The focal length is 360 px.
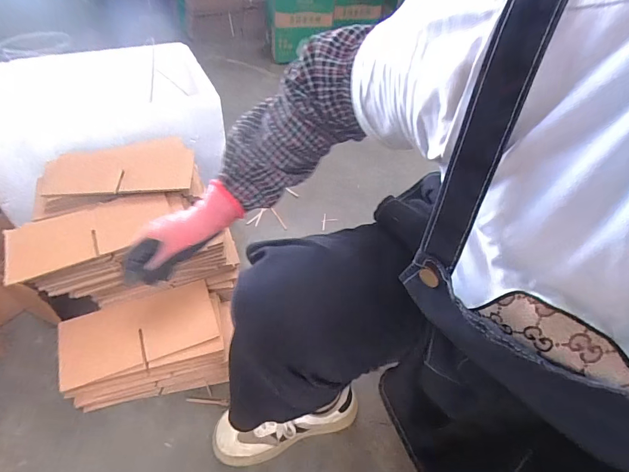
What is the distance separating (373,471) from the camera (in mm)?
602

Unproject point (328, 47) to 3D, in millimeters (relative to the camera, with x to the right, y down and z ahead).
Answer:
(13, -189, 364)

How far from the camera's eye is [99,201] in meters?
0.640

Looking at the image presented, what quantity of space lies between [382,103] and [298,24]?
57.21 inches

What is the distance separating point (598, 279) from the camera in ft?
0.627

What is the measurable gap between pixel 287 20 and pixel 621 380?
5.473ft

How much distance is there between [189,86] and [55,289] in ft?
2.089

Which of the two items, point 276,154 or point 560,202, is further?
point 276,154

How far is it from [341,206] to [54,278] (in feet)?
2.349

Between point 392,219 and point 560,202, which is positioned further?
point 392,219

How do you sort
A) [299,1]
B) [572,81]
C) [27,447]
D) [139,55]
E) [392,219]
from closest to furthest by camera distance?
[572,81], [392,219], [27,447], [139,55], [299,1]

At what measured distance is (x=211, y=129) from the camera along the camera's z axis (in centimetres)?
83.6

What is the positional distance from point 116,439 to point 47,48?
1792 mm

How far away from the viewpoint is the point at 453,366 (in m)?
0.368

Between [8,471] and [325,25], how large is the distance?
69.52 inches

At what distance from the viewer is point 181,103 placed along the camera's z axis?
79.2cm

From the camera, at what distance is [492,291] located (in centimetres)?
25.4

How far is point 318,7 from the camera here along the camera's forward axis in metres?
1.616

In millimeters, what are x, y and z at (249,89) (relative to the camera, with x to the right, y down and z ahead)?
(-278, -616, 1529)

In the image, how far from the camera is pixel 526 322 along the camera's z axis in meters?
0.237

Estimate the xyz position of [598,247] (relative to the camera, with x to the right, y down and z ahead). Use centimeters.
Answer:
(14.1, 0.5, 18.3)

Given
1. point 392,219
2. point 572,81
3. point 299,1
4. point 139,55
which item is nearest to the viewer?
point 572,81

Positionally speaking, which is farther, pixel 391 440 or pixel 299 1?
pixel 299 1
